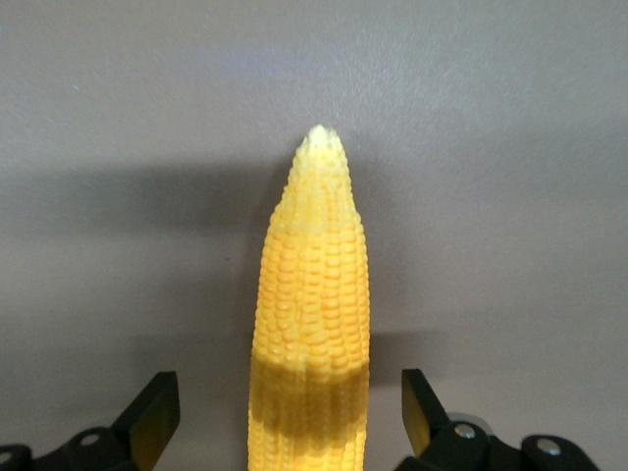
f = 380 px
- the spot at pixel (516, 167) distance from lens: 0.149 metres
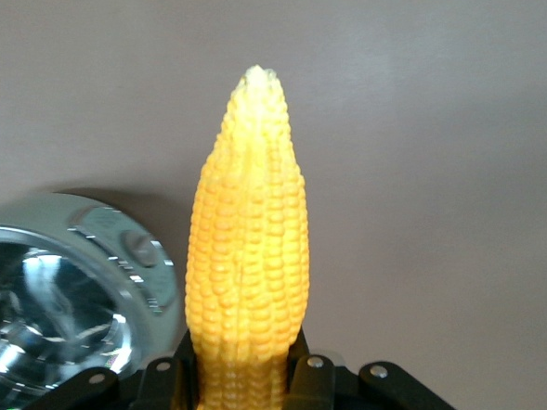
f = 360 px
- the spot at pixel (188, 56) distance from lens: 0.366 metres
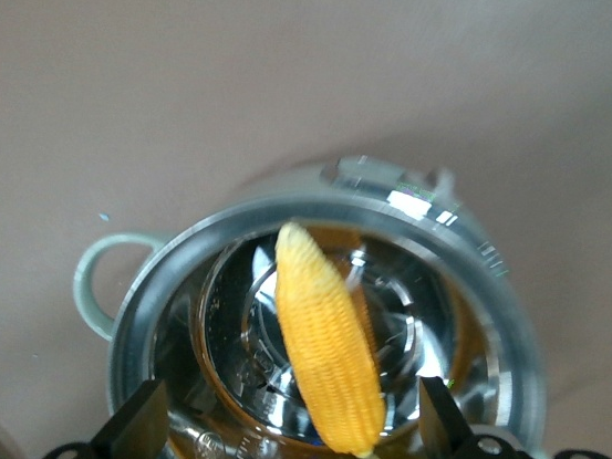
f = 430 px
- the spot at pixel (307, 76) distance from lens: 0.310 metres
